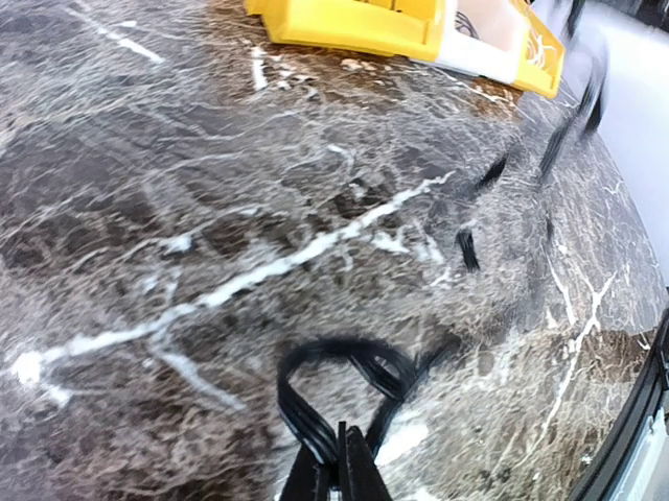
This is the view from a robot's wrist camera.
Which lies at the greater depth: point <589, 74> or point <548, 436>? Answer: Point <589, 74>
How far from the camera would you say point <157, 62> is? Answer in inches. Round it. Don't use digits. Answer: Six inches
How far back from the lens is point <211, 22>? Answer in inches. Round it. Don't use digits. Answer: Seven inches
